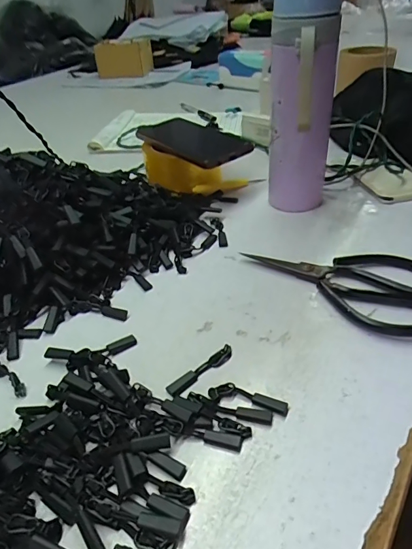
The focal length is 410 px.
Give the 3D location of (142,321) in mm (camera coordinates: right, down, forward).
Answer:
(-55, 40, 351)

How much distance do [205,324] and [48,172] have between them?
0.205 meters

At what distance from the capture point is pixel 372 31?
4.623 ft

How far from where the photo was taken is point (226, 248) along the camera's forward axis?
1.395ft

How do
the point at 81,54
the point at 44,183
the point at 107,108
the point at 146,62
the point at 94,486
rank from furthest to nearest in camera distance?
the point at 81,54 → the point at 146,62 → the point at 107,108 → the point at 44,183 → the point at 94,486

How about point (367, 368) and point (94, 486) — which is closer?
point (94, 486)

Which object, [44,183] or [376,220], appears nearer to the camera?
[44,183]

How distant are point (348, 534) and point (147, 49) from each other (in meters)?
1.148

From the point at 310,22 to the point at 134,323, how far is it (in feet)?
0.961

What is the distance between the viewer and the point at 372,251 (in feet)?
1.424

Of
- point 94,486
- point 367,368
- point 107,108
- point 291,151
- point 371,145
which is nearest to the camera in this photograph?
point 94,486

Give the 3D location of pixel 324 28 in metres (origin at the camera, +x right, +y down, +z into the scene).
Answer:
(0.102, -0.212, 0.349)

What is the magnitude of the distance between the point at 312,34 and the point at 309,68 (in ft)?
0.092

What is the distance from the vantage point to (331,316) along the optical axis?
0.340m

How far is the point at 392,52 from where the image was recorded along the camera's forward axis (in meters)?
0.723

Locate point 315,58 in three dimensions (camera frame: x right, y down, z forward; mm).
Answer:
(98, -193, 362)

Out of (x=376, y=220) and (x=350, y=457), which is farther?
(x=376, y=220)

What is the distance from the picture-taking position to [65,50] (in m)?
2.059

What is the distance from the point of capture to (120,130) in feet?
2.397

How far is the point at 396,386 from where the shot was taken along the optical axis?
0.282 m

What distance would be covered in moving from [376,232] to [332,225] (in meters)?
0.046

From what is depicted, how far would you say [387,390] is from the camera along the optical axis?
280mm

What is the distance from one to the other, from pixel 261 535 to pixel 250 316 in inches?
6.57
